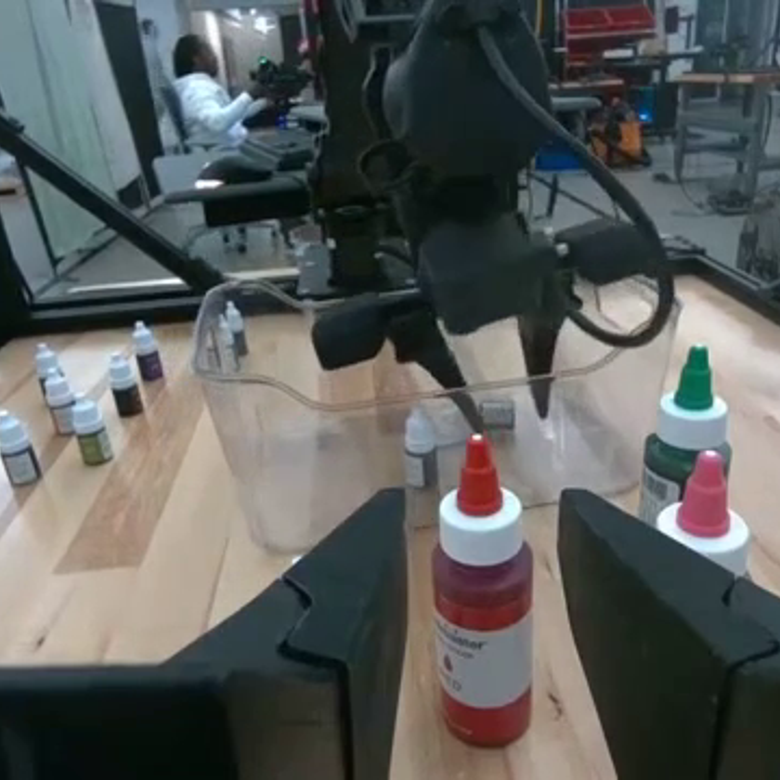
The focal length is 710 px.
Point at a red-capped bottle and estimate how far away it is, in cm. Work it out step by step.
Location: (479, 586)
Endpoints: (434, 590), (531, 590)
Apparent span = 531 - 434 = 97 px
Physical span ≈ 3.2 cm
Distance = focal length * physical span / apparent span = 710 * 3.2 / 97 = 23.4 cm
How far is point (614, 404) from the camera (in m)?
0.365
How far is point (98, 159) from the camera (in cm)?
410.0
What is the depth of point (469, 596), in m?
0.228
